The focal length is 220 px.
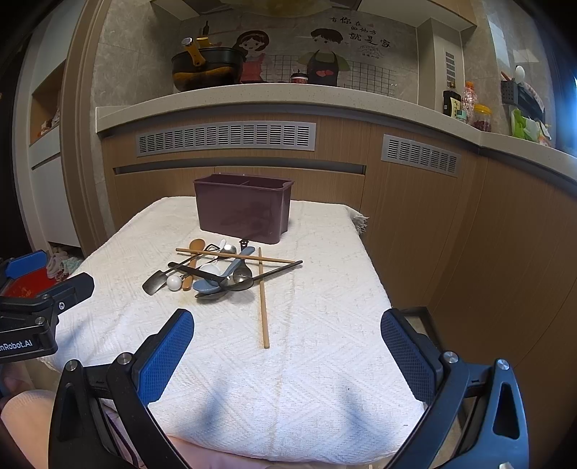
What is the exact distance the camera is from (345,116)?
51.6cm

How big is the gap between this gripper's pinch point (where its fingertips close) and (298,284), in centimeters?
18.1

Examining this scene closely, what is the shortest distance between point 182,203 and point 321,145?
0.424 metres

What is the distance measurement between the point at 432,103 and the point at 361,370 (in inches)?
46.14

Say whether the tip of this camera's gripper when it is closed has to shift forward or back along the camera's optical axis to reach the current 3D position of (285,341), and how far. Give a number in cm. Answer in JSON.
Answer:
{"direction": "forward", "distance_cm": 9.4}

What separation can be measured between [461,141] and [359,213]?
1.449ft

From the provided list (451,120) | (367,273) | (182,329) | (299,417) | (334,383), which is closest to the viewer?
(182,329)

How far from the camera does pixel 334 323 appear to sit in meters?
0.248

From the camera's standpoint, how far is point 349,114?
0.511m

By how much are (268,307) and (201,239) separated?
0.689 feet

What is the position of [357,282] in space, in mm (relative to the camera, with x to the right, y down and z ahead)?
(107, 57, 319)

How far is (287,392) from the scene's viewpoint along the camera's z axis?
0.170 meters

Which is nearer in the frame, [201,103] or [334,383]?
[334,383]

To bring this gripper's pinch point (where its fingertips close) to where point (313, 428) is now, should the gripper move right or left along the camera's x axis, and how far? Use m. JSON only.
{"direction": "right", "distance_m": 0.021}

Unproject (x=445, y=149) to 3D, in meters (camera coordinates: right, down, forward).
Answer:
(0.493, -0.295, 0.516)

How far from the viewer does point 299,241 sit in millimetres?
421

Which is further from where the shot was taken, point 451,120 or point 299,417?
point 451,120

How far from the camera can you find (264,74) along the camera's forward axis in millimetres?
895

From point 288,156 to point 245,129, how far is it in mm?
144

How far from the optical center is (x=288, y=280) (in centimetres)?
31.7

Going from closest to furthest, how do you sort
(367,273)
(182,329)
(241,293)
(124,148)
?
(182,329)
(241,293)
(367,273)
(124,148)

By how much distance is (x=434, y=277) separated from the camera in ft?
2.431

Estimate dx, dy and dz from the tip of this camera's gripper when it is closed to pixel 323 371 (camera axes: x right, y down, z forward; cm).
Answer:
(3.5, 8.8, 6.2)

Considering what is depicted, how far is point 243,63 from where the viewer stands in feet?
2.828

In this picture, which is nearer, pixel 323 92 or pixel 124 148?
pixel 323 92

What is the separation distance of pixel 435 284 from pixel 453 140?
563 millimetres

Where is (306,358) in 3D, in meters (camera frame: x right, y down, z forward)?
(0.020, 0.116, 0.205)
